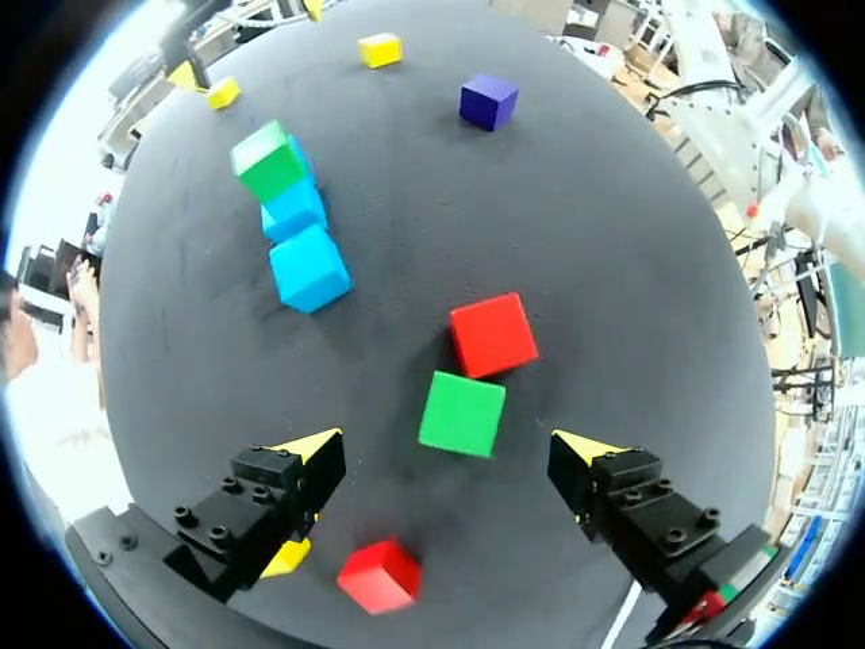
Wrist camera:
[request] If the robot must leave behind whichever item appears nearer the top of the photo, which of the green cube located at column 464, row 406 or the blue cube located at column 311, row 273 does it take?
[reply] The green cube.
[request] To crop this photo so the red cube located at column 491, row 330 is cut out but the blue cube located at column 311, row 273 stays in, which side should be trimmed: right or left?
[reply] Right.
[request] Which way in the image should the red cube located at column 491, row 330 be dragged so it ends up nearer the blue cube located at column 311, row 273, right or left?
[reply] Left.
